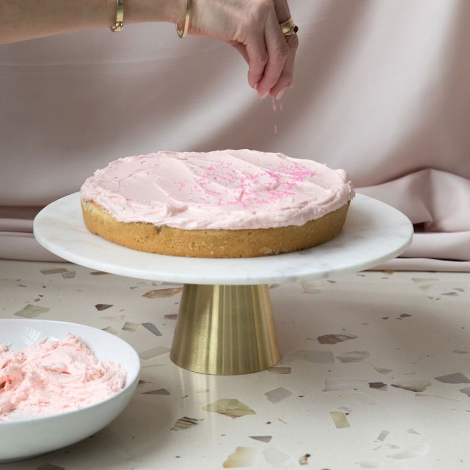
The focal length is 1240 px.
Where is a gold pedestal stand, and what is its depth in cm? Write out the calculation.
Position in the image: (225, 330)
Endpoints: (175, 329), (275, 331)
Apparent size = sqrt((275 - 175)^2 + (331 - 329)^2) = 100 px
Real size: about 8.2 cm
Distance = focal length * real size / apparent size = 1240 * 8.2 / 100 = 101.7 cm
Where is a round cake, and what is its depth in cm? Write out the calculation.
Position in the image: (215, 202)
Endpoints: (81, 202), (349, 202)
Apparent size = 349 - 81 = 268 px
Real size: about 21.0 cm
Distance = focal length * real size / apparent size = 1240 * 21.0 / 268 = 97.2 cm
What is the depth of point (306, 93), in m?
1.385
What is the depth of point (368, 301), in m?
1.184
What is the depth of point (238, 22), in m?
1.005
